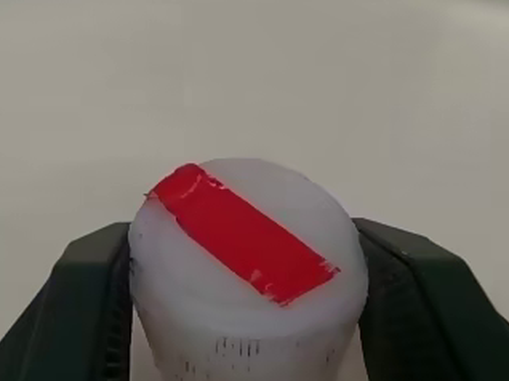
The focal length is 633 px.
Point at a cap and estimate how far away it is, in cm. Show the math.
Pixel: (247, 277)
Edges: (132, 287), (367, 287)
Size in the image = 367 − 132 = 235 px
True size ≈ 3.1 cm
Distance = focal length × true size / size in the image = 633 × 3.1 / 235 = 8.4 cm
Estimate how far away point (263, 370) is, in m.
0.080
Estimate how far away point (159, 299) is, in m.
0.083
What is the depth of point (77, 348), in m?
0.067
